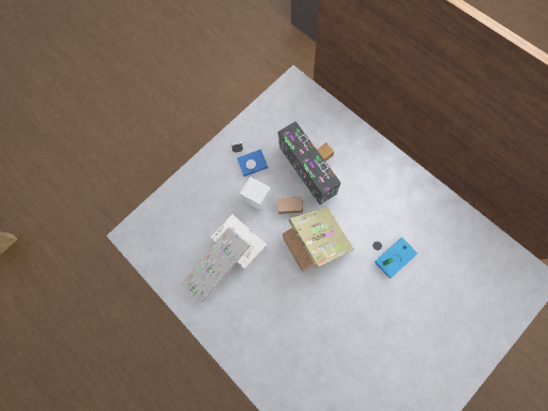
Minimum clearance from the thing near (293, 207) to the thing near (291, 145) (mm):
33 mm
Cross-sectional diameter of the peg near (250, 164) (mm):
29 mm
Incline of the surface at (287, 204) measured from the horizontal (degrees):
2°
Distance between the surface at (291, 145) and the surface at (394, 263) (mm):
413 mm
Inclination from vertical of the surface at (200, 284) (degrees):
79°
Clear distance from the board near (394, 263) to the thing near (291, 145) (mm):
203 mm
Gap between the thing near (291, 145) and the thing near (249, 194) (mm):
97 mm
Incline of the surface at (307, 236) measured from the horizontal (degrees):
40°
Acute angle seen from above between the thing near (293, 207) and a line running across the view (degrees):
3°
